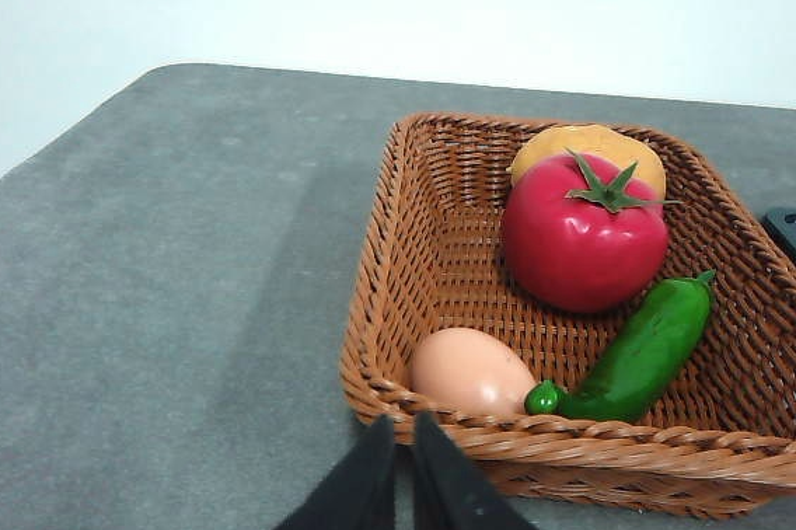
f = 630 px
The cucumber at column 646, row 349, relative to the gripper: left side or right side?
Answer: right
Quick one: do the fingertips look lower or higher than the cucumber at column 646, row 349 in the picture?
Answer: lower
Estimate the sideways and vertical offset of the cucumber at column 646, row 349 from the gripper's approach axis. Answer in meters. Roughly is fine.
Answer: 0.10 m right; 0.05 m down
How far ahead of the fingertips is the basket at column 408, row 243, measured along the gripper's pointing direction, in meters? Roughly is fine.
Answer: approximately 0.20 m
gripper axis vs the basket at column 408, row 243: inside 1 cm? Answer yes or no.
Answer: no
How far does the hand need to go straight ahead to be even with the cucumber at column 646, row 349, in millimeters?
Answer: approximately 141 mm
